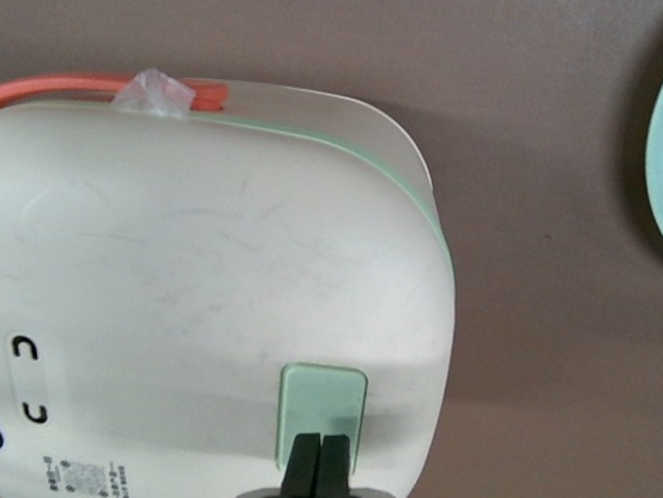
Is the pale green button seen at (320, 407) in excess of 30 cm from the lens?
No.

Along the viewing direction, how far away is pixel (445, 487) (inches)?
~15.9 in.

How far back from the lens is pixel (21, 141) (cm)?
~15.6 cm.

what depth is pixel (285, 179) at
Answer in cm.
~15.1 cm.

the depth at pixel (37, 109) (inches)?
~6.5 in.

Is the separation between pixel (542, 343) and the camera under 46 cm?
Yes.

